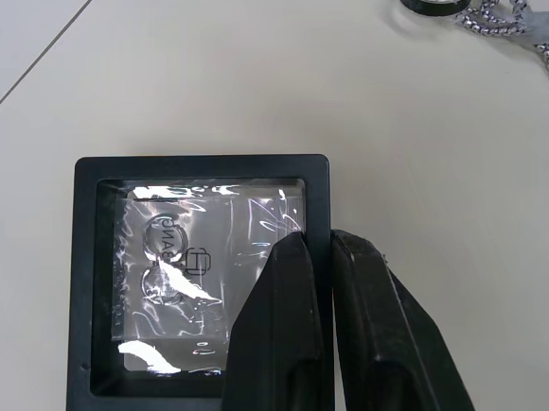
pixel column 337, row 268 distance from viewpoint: 8.2 centimeters
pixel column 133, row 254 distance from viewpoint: 10.0 centimeters
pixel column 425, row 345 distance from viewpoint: 6.0 centimeters
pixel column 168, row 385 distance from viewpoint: 9.3 centimeters
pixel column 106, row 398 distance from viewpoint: 9.0 centimeters
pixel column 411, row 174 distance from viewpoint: 11.5 centimeters
